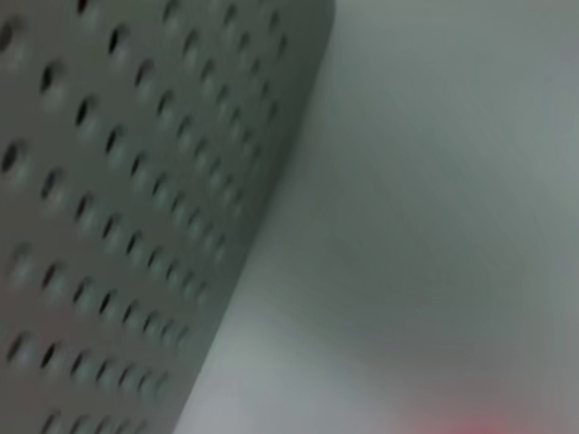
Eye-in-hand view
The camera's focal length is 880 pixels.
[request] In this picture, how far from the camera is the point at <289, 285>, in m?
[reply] about 0.218m
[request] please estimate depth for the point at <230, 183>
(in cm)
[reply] about 17.5cm
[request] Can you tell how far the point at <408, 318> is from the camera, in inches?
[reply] about 8.3in
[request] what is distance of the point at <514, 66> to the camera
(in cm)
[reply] about 22.2cm
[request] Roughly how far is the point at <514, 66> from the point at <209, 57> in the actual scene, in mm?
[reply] about 104mm
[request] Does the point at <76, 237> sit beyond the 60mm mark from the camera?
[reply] yes
